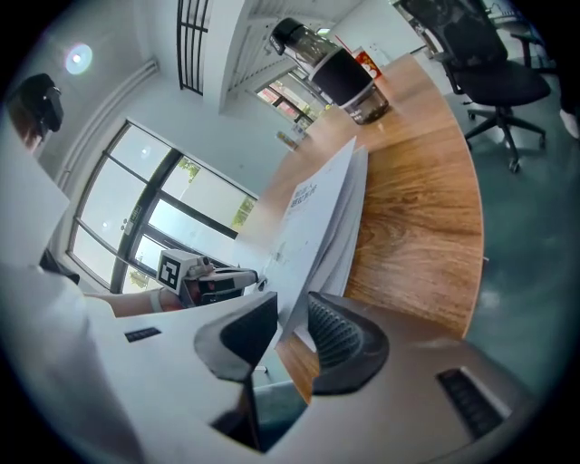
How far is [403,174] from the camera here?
118mm

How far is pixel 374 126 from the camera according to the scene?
0.200m

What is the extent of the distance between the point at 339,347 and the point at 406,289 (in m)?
0.061

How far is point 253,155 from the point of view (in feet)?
9.297

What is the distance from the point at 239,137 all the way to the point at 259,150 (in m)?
0.558

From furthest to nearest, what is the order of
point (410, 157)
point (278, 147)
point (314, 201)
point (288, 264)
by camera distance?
point (278, 147)
point (314, 201)
point (288, 264)
point (410, 157)

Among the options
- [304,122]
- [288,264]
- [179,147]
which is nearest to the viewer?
[288,264]

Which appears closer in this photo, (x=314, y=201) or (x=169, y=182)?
(x=314, y=201)

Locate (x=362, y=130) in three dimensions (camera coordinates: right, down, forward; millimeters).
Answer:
(143, -196, 228)

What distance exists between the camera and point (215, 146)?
96.33 inches

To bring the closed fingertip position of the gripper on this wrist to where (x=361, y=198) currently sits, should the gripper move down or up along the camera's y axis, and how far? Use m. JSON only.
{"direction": "up", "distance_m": 0.085}

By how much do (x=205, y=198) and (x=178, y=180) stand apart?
75.0 centimetres

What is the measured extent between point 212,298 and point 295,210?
0.243m

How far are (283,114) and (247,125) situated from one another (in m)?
1.137

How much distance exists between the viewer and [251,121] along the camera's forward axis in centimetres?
276.4

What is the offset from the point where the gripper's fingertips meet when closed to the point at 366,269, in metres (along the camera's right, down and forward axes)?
(0.073, -0.015, 0.003)

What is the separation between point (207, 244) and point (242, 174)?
1711 millimetres

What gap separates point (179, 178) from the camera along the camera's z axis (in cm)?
239.6

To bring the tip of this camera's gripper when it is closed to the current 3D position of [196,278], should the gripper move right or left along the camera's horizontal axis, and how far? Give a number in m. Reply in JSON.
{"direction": "left", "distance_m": 0.166}

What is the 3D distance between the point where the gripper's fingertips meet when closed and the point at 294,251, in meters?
0.092

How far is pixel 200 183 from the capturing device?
103.22 inches

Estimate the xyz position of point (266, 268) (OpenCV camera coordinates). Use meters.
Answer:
(-0.049, 0.081, 0.254)

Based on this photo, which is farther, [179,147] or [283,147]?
[283,147]

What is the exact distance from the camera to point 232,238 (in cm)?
296.1

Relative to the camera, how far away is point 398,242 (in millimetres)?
97

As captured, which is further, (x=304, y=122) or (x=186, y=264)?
(x=304, y=122)

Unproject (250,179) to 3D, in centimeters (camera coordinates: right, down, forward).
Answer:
(-91.5, -102.8, 285.0)
